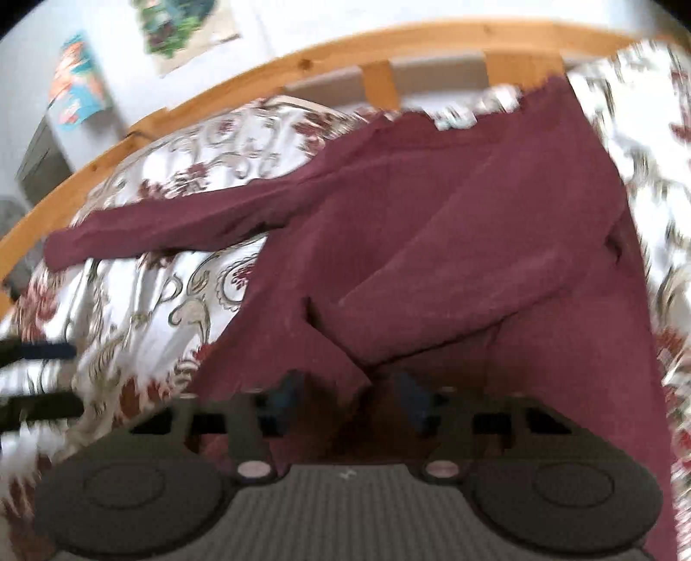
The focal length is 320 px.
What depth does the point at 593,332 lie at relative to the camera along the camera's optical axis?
14.6 cm

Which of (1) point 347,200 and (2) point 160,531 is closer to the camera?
(2) point 160,531

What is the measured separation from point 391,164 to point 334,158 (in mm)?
84

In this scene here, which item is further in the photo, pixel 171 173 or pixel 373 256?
pixel 171 173

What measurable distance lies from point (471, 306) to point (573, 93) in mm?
251

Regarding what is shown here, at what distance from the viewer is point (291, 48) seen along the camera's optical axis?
443mm

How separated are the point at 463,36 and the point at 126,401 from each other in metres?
0.600

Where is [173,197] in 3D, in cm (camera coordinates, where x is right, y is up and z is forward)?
(-24.9, 14.6, 38.7)

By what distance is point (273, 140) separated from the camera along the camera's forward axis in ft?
1.441

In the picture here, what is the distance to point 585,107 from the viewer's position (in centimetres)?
21.3

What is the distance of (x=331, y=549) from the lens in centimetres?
3.9

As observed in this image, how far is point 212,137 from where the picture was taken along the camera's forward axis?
439 mm

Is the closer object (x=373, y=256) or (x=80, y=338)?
(x=373, y=256)

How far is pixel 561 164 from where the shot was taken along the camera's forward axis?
193 millimetres

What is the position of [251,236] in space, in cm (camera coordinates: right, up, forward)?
(-11.6, 7.7, 36.1)

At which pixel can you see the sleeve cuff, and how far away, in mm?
(352, 334), 193 mm

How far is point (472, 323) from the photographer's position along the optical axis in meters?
0.183

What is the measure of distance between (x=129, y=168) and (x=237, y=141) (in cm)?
21.4
